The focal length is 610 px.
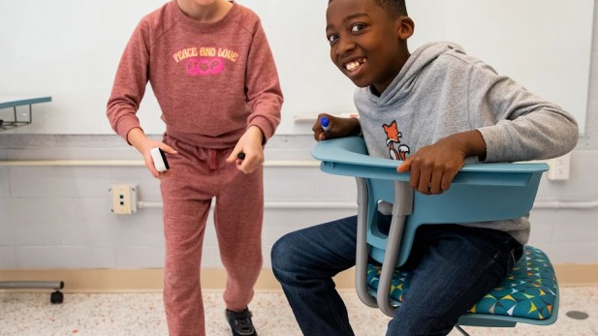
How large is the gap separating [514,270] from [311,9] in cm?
141

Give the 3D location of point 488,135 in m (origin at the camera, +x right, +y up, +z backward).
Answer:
(0.35, 0.06, -1.09)

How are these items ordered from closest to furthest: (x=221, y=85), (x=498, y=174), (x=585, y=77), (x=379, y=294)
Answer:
1. (x=498, y=174)
2. (x=379, y=294)
3. (x=221, y=85)
4. (x=585, y=77)

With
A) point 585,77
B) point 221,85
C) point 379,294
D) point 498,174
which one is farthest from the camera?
point 585,77

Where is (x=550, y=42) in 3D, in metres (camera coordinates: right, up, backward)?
(0.99, 0.50, -2.33)

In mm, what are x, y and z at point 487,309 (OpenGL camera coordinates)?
(352, -265, -1114)

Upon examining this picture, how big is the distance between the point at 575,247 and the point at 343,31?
171 centimetres

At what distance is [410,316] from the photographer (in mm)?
1120

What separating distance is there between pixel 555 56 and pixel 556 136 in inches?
54.6

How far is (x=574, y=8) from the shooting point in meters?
2.31

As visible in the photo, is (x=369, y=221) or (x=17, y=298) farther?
(x=17, y=298)

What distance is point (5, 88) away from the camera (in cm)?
242

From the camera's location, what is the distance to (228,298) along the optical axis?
2022 mm

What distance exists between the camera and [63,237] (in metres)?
2.54

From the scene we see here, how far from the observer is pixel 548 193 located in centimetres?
245

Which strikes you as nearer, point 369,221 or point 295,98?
point 369,221

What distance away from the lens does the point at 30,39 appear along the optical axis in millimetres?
2390

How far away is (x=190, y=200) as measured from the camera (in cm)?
170

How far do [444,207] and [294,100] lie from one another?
53.5 inches

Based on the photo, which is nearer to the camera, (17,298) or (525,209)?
(525,209)

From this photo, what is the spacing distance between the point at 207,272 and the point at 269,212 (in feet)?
1.16

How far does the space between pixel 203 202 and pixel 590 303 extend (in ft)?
5.22

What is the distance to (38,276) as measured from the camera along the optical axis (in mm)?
2573
